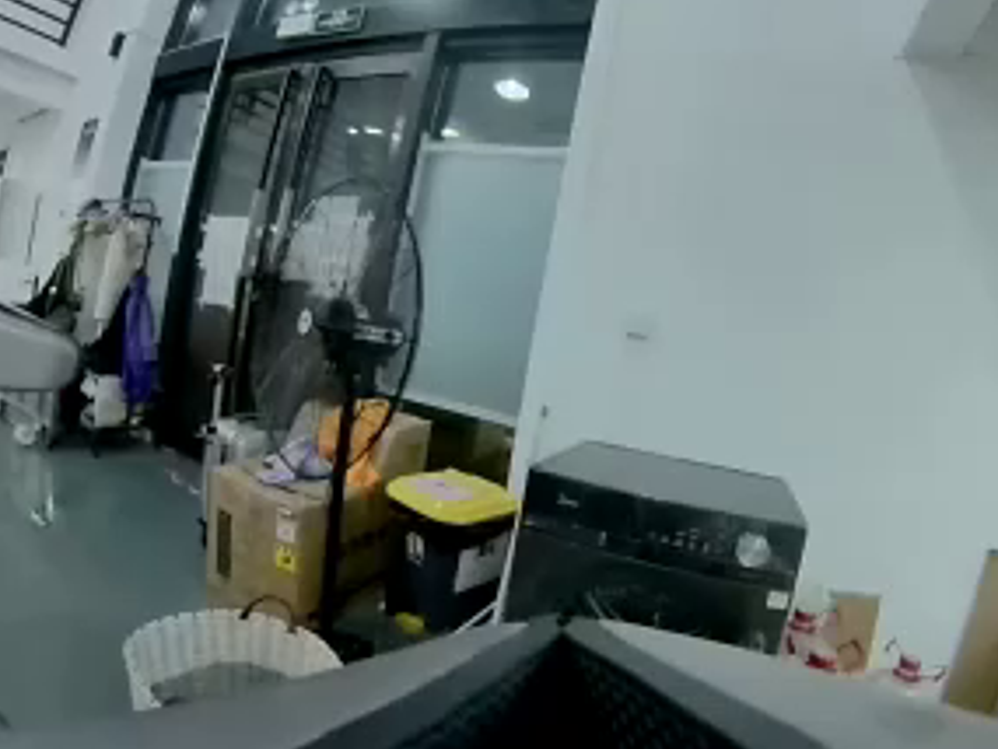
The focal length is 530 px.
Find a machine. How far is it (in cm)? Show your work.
Pixel: (649, 540)
Opposite edges: (520, 525), (801, 563)
Size in the image = √((801 − 520)² + (563 − 525)²) = 284 px
Actual size ≈ 59.0 cm
Depth = focal length × actual size / size in the image = 530 × 59.0 / 284 = 110.1 cm
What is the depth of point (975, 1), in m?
1.19
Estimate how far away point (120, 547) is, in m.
1.75
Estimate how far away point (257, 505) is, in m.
1.59
